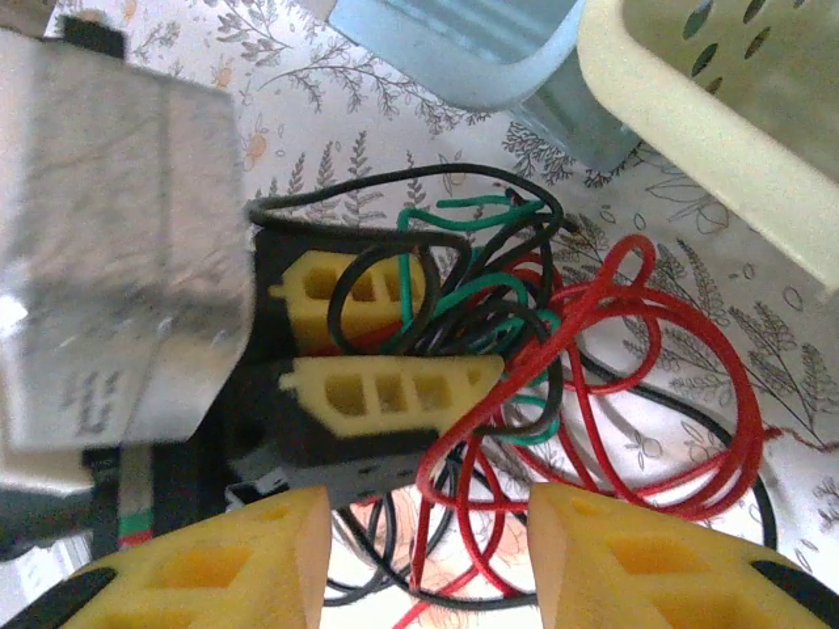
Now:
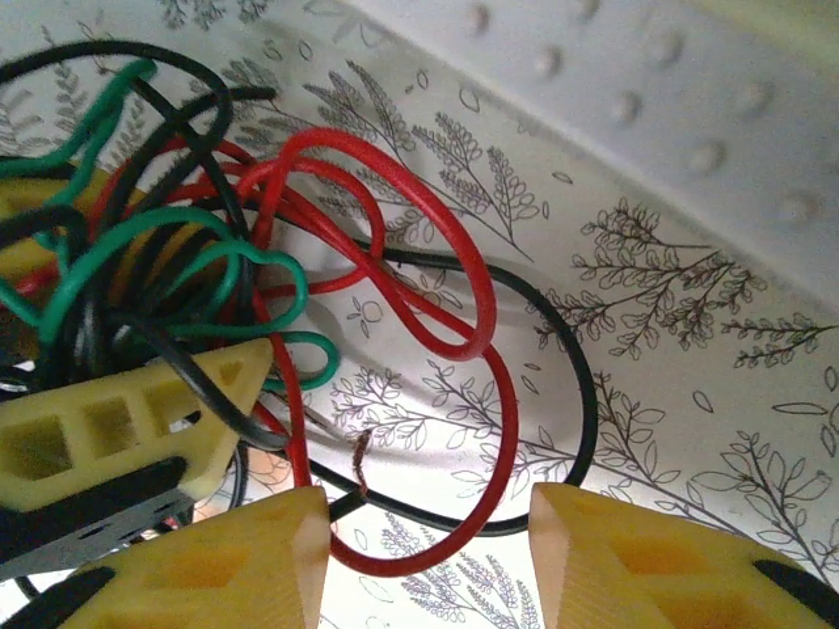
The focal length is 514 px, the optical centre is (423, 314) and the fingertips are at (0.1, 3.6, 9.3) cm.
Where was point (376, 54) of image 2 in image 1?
[708, 240]
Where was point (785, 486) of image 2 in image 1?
out of view
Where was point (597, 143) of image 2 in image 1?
out of view
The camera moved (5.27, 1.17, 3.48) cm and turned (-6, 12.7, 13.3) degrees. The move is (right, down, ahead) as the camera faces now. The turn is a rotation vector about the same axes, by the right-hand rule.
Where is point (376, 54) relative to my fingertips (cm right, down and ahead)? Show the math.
In image 1: (708, 240)
Lens distortion: small
With the camera's turn undone = (708, 240) rotated by (6, -12.7, -13.3) degrees = (551, 146)
Shift in x = 551 − 376 = 175 px
Pixels from centre = 551 − 423 = 128 px
Depth = (focal length × move right − pixels from centre × move ahead) ÷ shift = (514 × 5.27 − 128 × 3.48) ÷ 175 = (2708.78 − 445.44) ÷ 175 = 2263.34 ÷ 175 = 12.9 cm
Right of the camera = (x − centre x) × depth ÷ focal length = (376 − 423) × 12.9 ÷ 514 = -1.2 cm
Down from the camera = (y − centre y) × depth ÷ focal length = (54 − 314) × 12.9 ÷ 514 = -6.5 cm
Offset = (right, down, depth) − fingertips = (-1.2, -6.5, 12.9) − (0.1, 3.6, 9.3) = (-1.3, -10.1, 3.6) cm
Between the fingers? no
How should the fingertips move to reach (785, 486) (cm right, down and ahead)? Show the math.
In image 1: out of view, so can't triangulate
Depth by eye ≈ 10.7 cm
Right of the camera ≈ 7.7 cm
Down from the camera ≈ 3.7 cm
Offset = (right, down, depth) − fingertips = (7.7, 3.7, 10.7) − (0.1, 3.6, 9.3) = (7.6, 0.1, 1.4) cm
Between the fingers? no
